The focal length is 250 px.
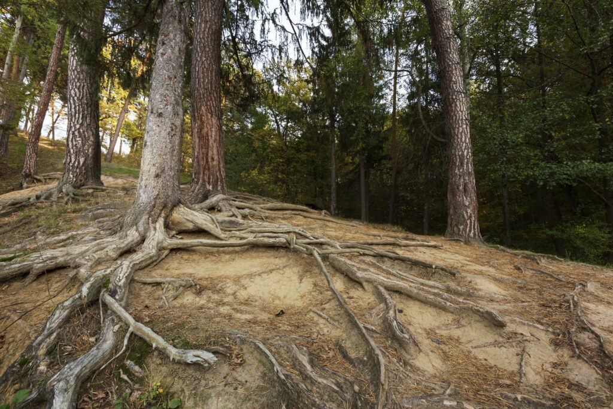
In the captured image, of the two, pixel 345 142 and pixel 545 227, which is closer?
pixel 545 227

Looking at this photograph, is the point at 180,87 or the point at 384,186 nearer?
the point at 180,87

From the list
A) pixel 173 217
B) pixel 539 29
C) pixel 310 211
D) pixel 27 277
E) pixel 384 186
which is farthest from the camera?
pixel 384 186

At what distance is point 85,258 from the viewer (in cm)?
316

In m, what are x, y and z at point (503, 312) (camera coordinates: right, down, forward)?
(2.09, 1.15, 2.66)

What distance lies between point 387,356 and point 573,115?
454 inches

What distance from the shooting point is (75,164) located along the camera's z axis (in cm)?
762

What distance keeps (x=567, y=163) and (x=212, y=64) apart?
10430 mm

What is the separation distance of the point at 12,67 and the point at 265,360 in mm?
23383

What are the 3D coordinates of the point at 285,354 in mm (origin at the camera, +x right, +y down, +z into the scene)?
(-164, 1194, 1981)

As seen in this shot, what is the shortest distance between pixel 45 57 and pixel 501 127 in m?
24.5

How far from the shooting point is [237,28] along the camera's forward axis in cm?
868

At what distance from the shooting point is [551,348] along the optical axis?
7.24 feet

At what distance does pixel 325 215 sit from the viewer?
7805mm

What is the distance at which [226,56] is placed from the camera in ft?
30.0

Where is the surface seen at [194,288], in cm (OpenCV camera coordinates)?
(-128, 97, 286)

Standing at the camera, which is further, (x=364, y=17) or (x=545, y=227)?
(x=545, y=227)

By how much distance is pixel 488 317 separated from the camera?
2.50m

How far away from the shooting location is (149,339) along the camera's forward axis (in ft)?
6.32

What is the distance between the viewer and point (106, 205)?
586 cm

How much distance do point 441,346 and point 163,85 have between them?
5390 millimetres

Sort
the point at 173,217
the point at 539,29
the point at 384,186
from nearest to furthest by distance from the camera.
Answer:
the point at 173,217 < the point at 539,29 < the point at 384,186

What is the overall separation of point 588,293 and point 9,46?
64.7 feet
